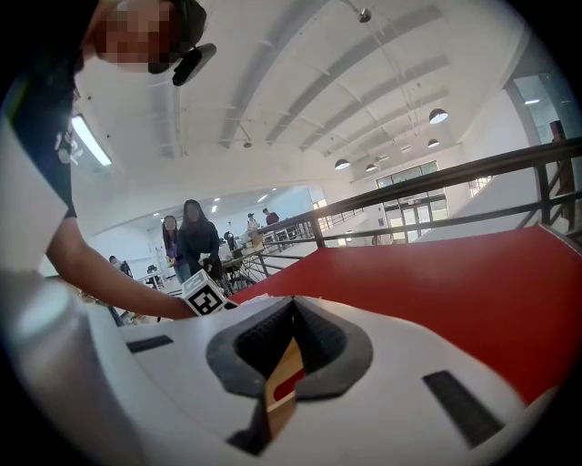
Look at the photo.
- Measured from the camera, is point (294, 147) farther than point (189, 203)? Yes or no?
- yes
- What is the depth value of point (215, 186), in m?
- 3.46 m
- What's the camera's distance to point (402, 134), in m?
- 4.23 m
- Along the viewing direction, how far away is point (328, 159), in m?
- 6.23 m
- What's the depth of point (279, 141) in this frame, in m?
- 4.30 m
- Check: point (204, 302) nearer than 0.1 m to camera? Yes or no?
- no
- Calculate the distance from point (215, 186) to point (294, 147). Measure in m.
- 3.45 m
